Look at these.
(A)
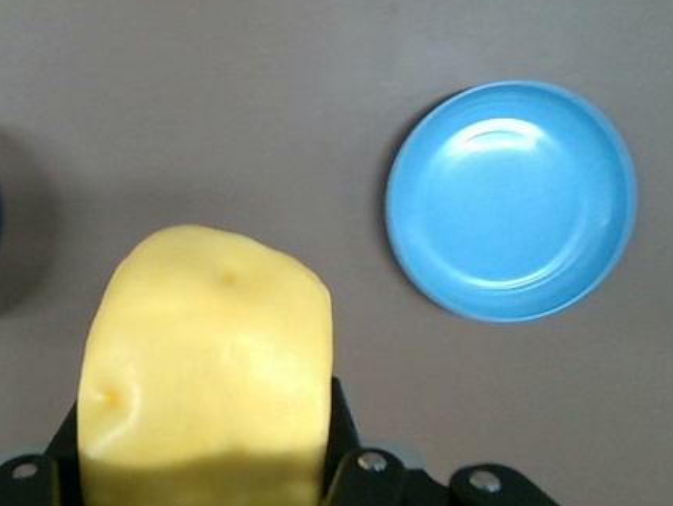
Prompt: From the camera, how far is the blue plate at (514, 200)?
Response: ~51.2 centimeters.

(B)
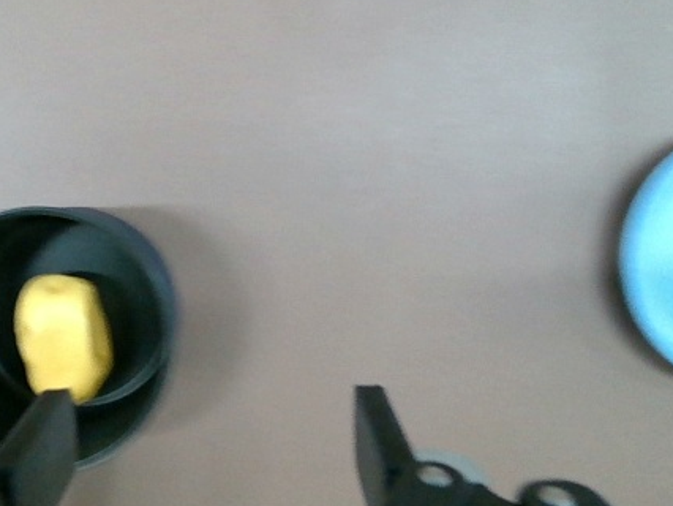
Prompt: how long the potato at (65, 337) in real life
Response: ~8.9 centimeters.

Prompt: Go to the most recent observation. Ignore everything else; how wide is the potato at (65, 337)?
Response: ~6.3 centimeters.

